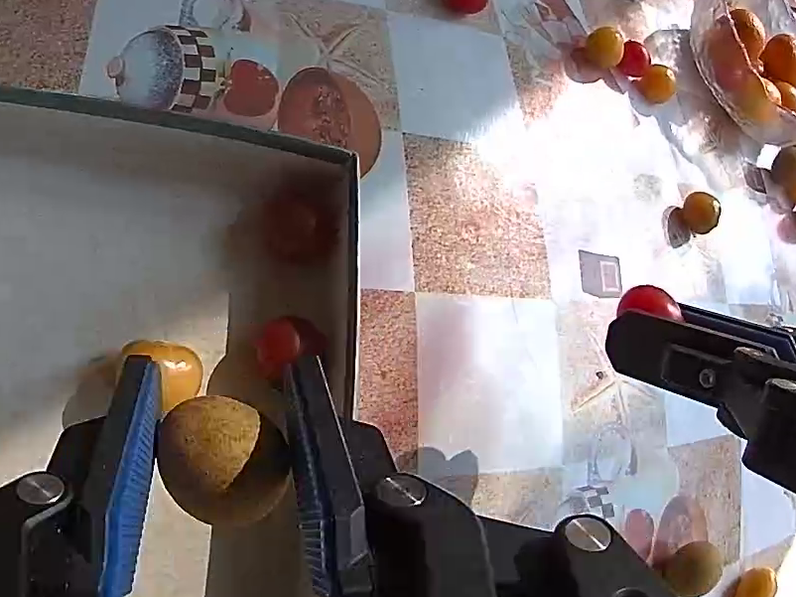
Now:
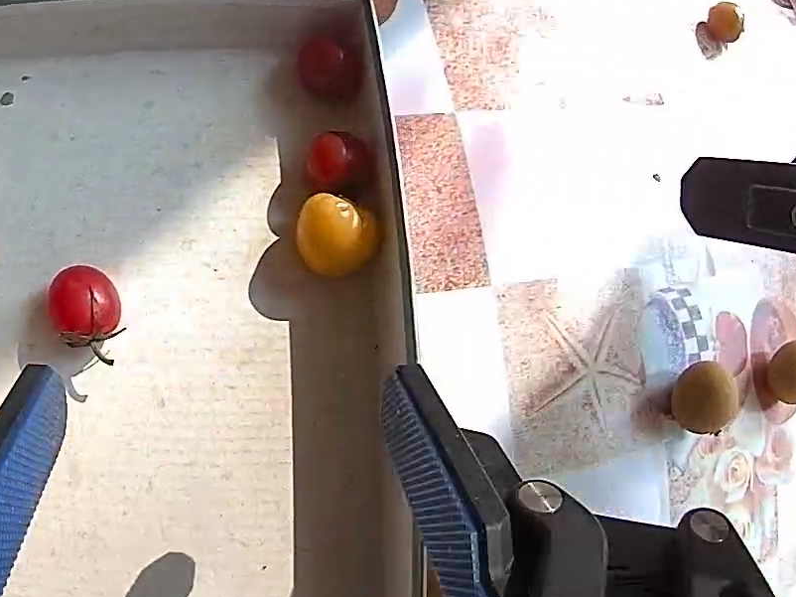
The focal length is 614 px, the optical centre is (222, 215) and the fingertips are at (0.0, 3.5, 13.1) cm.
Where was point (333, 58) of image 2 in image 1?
[304, 224]
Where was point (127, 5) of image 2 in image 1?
[86, 123]
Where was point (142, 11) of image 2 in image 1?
[103, 131]
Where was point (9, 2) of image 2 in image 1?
out of view
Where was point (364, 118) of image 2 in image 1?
[326, 293]
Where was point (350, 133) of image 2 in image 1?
[307, 319]
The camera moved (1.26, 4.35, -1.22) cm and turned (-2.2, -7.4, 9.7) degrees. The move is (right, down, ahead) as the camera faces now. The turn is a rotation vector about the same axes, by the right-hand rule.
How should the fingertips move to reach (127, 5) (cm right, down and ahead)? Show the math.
Match in image 1: (86, 123)
Lens distortion: too large to triangulate
Estimated depth ≈ 20.6 cm
Right of the camera ≈ -3.4 cm
Down from the camera ≈ -7.4 cm
Offset = (right, down, depth) - fingertips = (-3.4, -7.4, 20.6) - (0.0, 3.5, 13.1) = (-3.4, -10.9, 7.5) cm
Between the fingers? no
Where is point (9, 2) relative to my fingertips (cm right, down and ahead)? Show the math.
Match in image 1: out of view, so can't triangulate
Estimated depth ≈ 20.3 cm
Right of the camera ≈ -7.7 cm
Down from the camera ≈ -7.7 cm
Offset = (right, down, depth) - fingertips = (-7.7, -7.7, 20.3) - (0.0, 3.5, 13.1) = (-7.7, -11.2, 7.2) cm
Between the fingers? no
